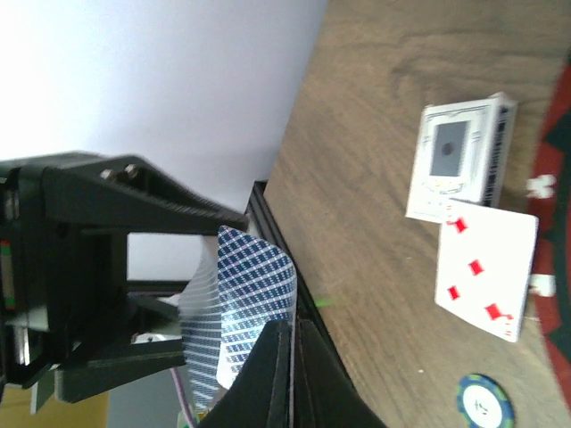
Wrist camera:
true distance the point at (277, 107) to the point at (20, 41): 378 mm
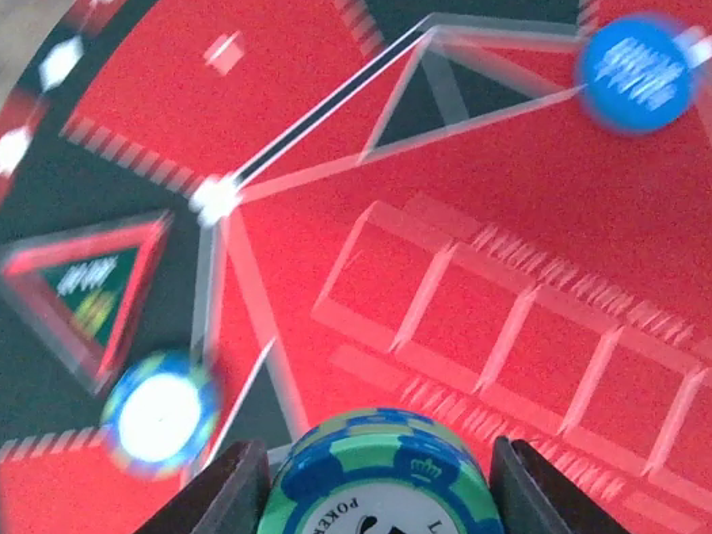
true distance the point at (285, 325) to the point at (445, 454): 140 mm
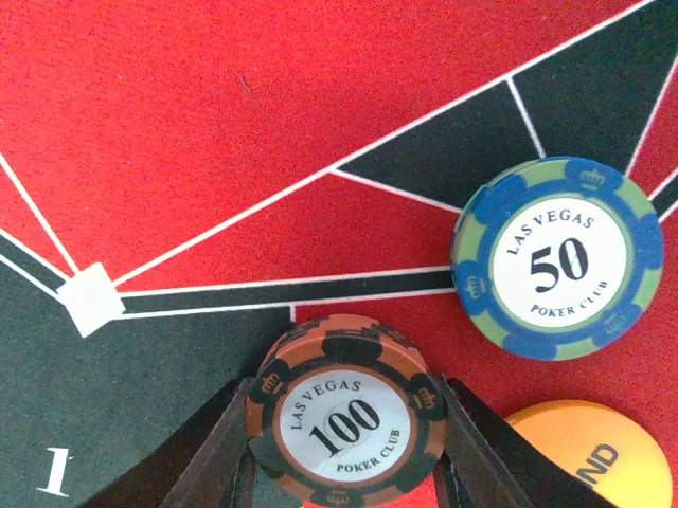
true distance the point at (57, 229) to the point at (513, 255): 95 mm
